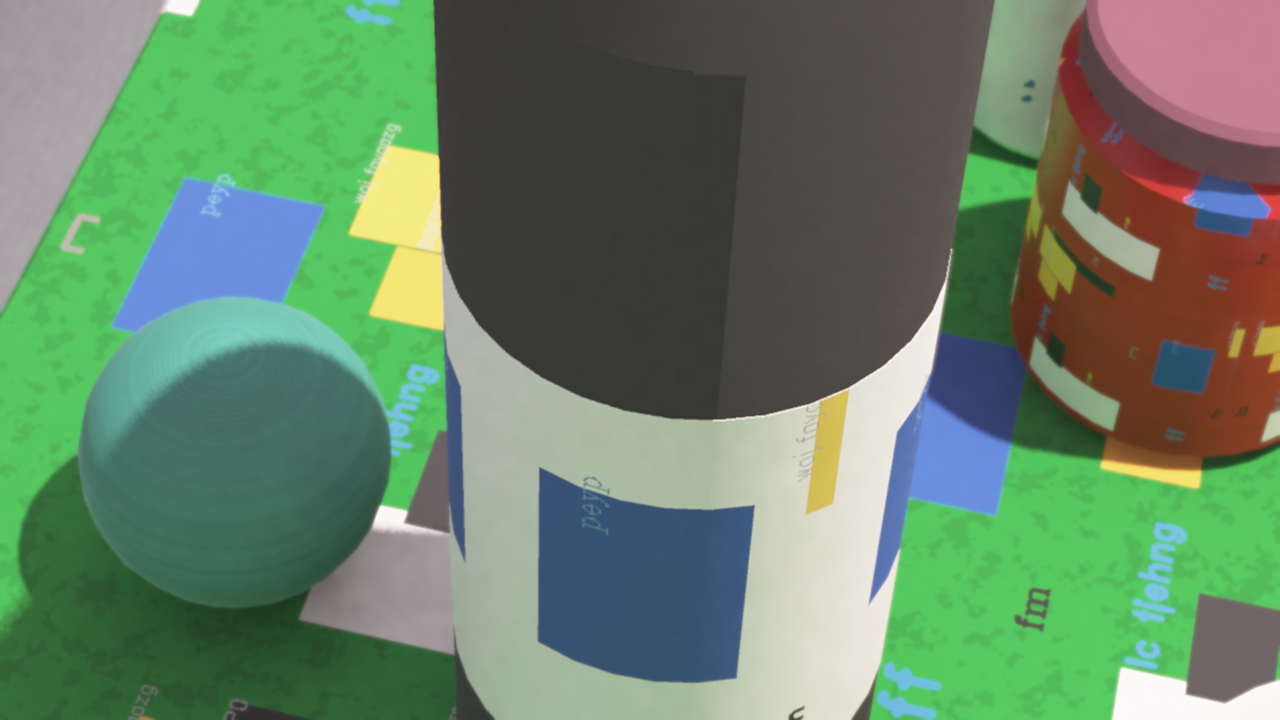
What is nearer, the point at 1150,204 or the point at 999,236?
the point at 1150,204

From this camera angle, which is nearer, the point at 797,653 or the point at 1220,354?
the point at 797,653

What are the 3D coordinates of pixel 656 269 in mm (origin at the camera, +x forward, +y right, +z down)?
(421, 3, -14)

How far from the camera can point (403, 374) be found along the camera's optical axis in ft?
2.145

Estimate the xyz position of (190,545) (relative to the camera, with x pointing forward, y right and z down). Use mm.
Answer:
(568, -92, 38)

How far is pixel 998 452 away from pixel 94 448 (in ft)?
0.686

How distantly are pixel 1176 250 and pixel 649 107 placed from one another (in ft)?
0.738

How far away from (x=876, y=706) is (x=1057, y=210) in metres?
0.117

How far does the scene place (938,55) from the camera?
40.5 centimetres

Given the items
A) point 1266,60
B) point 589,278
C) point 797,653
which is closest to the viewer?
point 589,278

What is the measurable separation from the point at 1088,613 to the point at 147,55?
28.6 cm

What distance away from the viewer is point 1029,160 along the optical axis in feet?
2.319

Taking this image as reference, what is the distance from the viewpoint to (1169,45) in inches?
22.88

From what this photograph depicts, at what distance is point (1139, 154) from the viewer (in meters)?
0.583

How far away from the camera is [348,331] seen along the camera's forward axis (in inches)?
26.06

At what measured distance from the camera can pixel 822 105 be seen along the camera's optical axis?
39.7 cm

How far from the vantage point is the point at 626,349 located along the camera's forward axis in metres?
0.437
